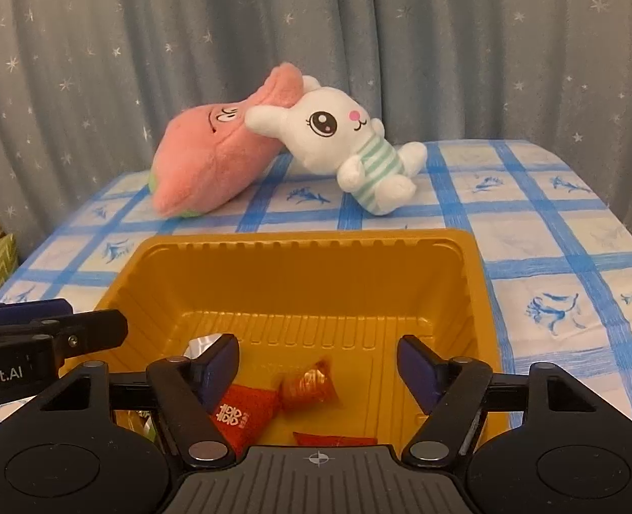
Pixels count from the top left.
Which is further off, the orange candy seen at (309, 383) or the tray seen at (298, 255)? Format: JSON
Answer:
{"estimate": "tray"}
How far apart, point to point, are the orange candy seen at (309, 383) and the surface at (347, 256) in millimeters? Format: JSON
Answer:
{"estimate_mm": 95}
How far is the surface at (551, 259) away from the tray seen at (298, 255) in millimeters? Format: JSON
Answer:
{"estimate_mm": 240}
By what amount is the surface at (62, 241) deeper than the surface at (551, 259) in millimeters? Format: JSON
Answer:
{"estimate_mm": 177}
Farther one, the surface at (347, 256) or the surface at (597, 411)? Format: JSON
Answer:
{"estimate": "surface at (347, 256)"}
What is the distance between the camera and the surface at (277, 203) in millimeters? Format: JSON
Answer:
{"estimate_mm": 473}
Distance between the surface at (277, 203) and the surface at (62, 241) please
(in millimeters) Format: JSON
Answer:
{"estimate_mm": 344}
